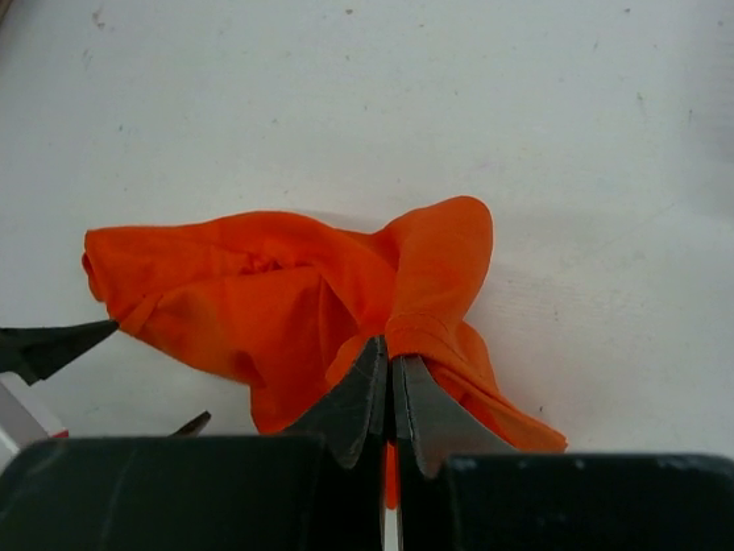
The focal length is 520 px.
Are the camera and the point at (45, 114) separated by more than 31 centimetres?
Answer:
Yes
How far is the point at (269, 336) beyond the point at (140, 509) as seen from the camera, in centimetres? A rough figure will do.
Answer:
36 centimetres
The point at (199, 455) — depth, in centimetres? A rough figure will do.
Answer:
3 centimetres
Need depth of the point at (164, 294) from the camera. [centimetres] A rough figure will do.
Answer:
42 centimetres
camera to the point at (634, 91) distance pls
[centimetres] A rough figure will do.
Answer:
42 centimetres
